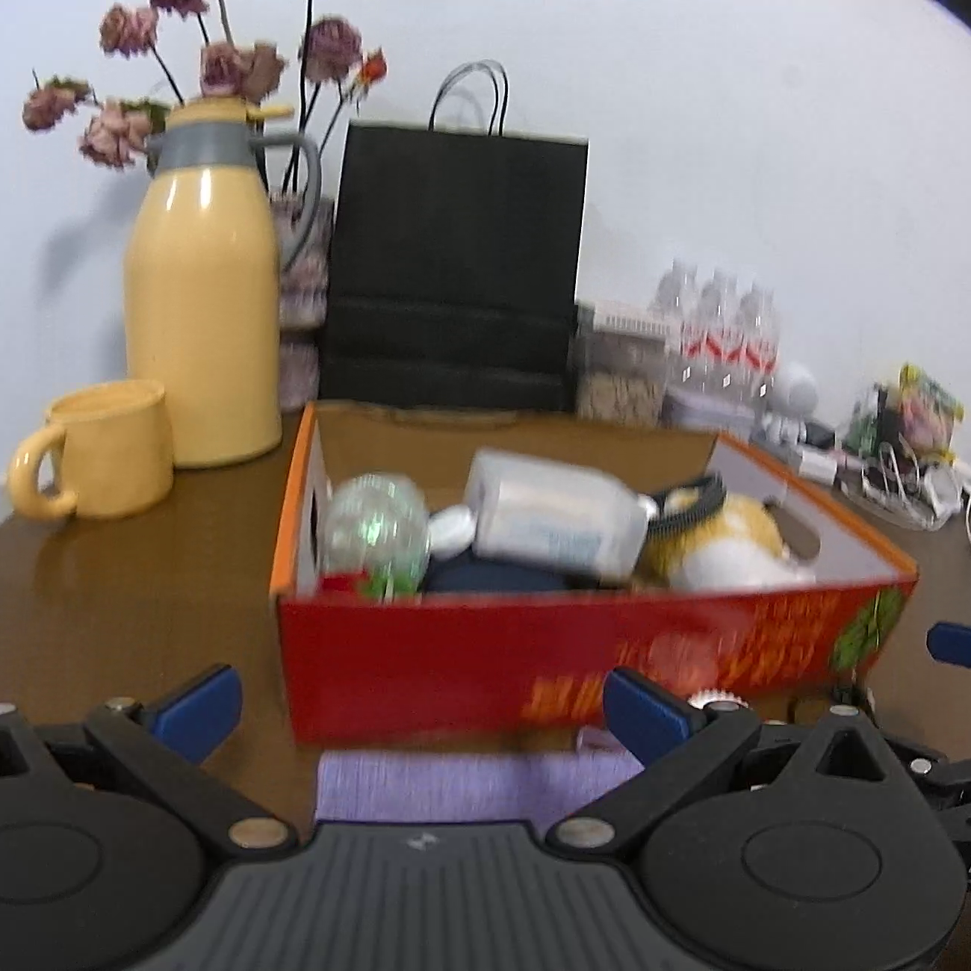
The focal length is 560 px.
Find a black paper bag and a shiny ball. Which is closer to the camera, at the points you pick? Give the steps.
Black paper bag: at (457, 261), depth ~ 51.6 cm
Shiny ball: at (374, 523), depth ~ 26.0 cm
Comparison: 26.0 < 51.6
Closer: shiny ball
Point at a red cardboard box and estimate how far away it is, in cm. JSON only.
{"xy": [572, 658], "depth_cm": 18.9}
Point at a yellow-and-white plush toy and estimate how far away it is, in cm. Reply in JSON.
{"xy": [721, 538], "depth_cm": 27.3}
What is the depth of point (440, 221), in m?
0.497
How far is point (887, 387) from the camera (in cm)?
64.1
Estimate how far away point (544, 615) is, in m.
0.177
